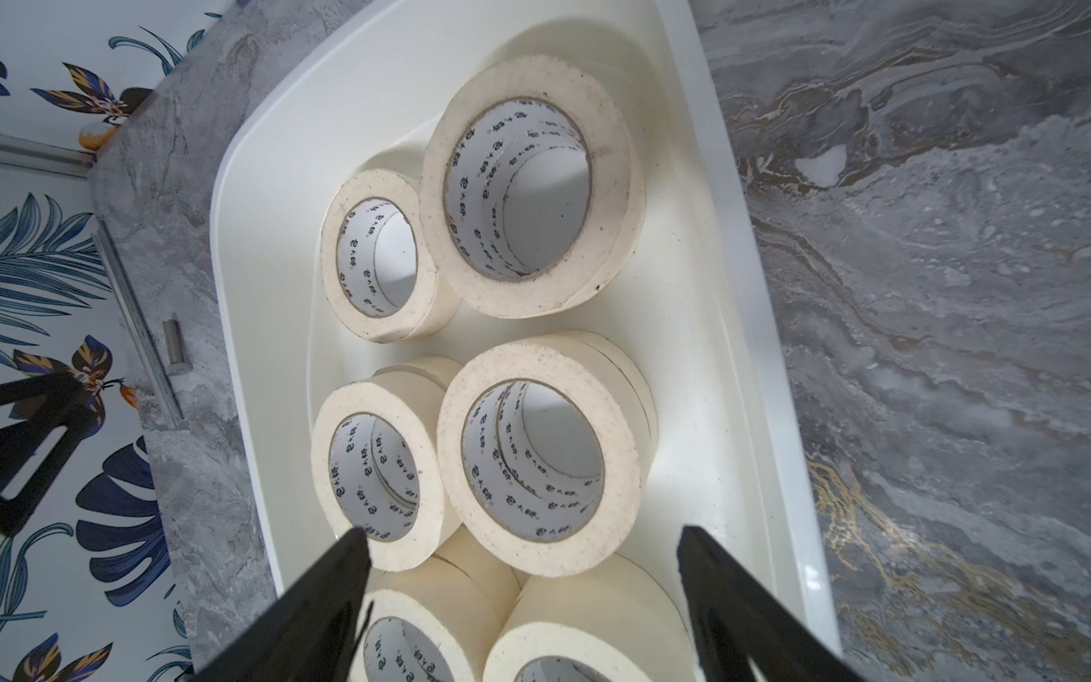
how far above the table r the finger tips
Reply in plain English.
I'd estimate 0.164 meters.
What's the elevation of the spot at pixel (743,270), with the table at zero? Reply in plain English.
Its height is 0.093 meters.
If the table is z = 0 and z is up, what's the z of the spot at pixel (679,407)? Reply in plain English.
It's 0.000 meters up.
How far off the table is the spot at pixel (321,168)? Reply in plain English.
Its height is 0.025 meters.
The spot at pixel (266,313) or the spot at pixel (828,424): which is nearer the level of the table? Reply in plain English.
It's the spot at pixel (828,424).
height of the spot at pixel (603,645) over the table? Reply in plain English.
Its height is 0.068 meters.
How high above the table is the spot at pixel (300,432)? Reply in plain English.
It's 0.044 meters up.
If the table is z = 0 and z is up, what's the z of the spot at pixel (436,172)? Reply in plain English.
It's 0.071 meters up.
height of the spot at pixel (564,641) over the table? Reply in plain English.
Its height is 0.067 meters.
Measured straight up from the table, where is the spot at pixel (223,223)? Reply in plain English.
Its height is 0.078 meters.
